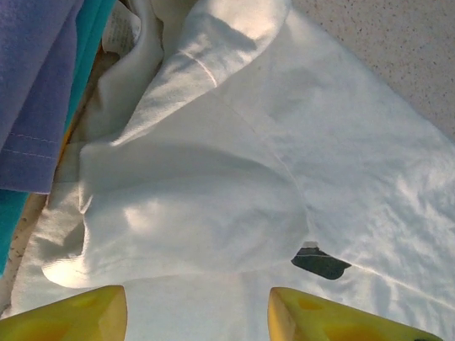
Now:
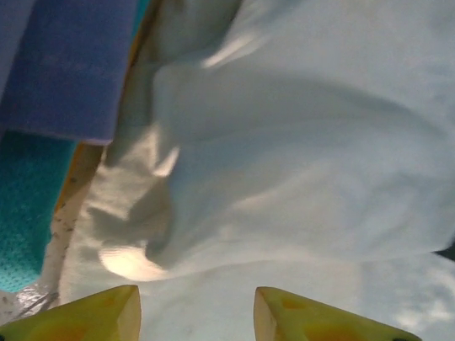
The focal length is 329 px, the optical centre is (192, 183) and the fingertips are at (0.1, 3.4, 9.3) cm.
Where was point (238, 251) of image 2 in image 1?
[144, 265]
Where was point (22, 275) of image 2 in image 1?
out of view
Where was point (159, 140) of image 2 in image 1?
[84, 191]
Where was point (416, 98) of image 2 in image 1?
[270, 159]
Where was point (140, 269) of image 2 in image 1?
[72, 278]
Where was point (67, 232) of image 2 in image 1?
[18, 258]
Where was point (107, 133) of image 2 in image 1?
[47, 187]
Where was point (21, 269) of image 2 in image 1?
out of view
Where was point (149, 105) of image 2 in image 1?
[78, 169]
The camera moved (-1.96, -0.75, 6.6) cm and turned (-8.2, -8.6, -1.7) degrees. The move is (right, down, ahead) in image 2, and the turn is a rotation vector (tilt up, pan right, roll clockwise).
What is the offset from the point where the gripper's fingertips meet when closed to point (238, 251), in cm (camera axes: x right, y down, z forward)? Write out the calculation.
Match in image 1: (144, 265)
Lens distortion: small
Without the rotation = (144, 265) rotated by (8.2, 8.6, 1.7) degrees = (193, 215)
Shift in x = 193 - 238 = -45 px
Pixels from centre = 193 - 192 = 1 px
Depth = (focal length * move right - pixels from centre * move ahead) / shift = (329 * (-1.96) - 1 * 6.6) / (-45) = (-644.84 - 6.6) / (-45) = -651.44 / (-45) = 14.5 cm
Right of the camera = (x - centre x) * depth / focal length = (238 - 192) * 14.5 / 329 = 2.0 cm
Down from the camera = (y - centre y) * depth / focal length = (251 - 183) * 14.5 / 329 = 3.0 cm
From the fingertips = (right, down, depth) - fingertips = (2.0, 3.0, 14.5) - (0.1, 3.4, 9.3) = (1.9, -0.4, 5.2) cm
Would the fingertips close on that exact spot? no
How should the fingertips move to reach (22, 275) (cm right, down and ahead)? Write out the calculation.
Match in image 1: out of view, so can't triangulate
Estimated depth ~ 7.7 cm
Right of the camera = (x - centre x) * depth / focal length = (22 - 192) * 7.7 / 329 = -4.0 cm
Down from the camera = (y - centre y) * depth / focal length = (275 - 183) * 7.7 / 329 = 2.2 cm
From the fingertips = (right, down, depth) - fingertips = (-4.0, 2.2, 7.7) - (0.1, 3.4, 9.3) = (-4.1, -1.2, -1.6) cm
Would the fingertips close on that exact spot? no
